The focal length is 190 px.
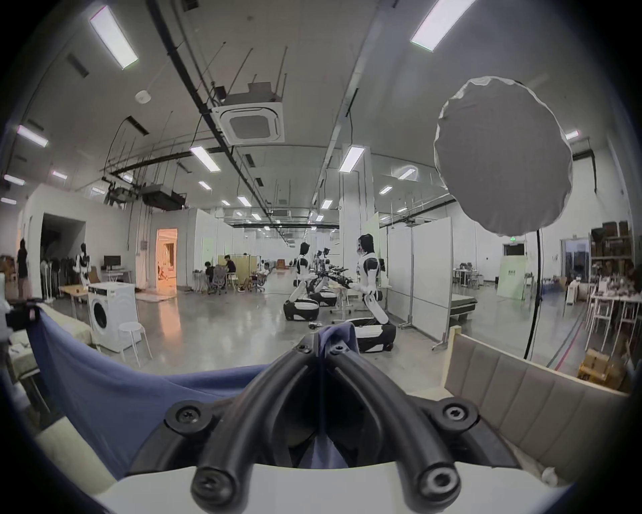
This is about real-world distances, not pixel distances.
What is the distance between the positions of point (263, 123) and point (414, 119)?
176.80 inches

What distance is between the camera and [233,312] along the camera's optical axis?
4223 mm

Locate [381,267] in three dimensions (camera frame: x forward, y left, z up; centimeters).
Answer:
(239.3, -78.2, -13.8)

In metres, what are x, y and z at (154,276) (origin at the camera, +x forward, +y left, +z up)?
(5.717, 6.680, -0.790)

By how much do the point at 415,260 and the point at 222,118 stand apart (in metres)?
3.91

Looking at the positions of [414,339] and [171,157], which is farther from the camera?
[171,157]

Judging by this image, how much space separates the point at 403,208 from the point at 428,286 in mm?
8256

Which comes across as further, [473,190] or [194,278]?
[194,278]

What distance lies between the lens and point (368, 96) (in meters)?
3.60

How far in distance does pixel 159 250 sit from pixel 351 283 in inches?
320.22

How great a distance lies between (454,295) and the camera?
3.49 metres

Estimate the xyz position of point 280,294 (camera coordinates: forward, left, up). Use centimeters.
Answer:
(668.5, 145.9, -133.5)

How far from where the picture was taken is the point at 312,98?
3.81 metres

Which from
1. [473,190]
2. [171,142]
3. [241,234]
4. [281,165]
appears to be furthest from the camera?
[241,234]

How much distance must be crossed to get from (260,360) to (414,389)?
182.2 centimetres

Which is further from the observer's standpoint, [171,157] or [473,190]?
[171,157]

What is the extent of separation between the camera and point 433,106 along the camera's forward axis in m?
3.42

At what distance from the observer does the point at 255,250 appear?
832.1cm

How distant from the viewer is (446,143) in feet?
2.62

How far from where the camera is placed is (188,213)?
6.12 metres

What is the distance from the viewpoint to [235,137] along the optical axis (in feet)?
8.70

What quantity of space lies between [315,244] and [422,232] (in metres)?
6.18

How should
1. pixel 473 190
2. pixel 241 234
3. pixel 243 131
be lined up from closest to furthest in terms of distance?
pixel 473 190
pixel 243 131
pixel 241 234
